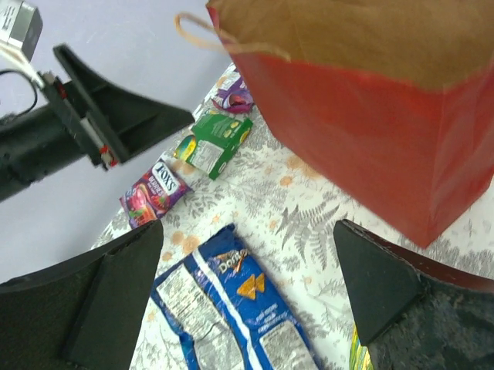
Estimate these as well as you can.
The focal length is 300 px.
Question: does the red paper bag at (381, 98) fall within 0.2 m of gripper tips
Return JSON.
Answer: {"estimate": true}

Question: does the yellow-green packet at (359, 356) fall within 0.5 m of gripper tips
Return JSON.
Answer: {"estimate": true}

